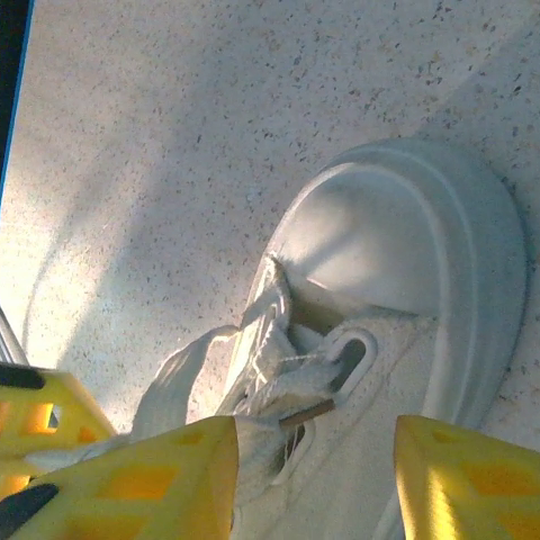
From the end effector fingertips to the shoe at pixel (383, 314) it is 4 cm.
